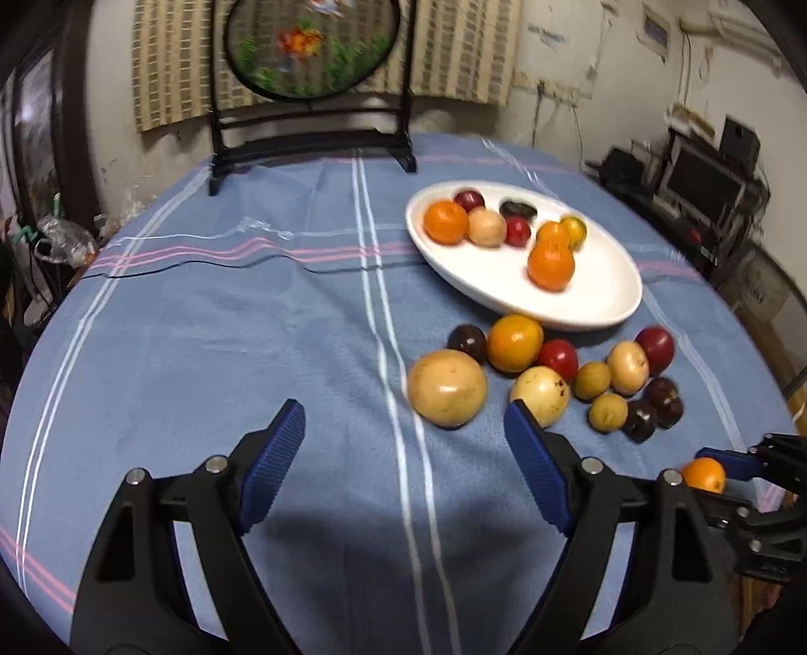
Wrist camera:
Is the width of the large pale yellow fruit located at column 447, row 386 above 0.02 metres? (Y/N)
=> Y
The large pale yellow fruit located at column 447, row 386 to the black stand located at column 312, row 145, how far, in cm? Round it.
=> 50
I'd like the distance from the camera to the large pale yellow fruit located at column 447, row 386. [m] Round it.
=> 0.16
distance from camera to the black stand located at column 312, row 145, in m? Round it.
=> 0.47
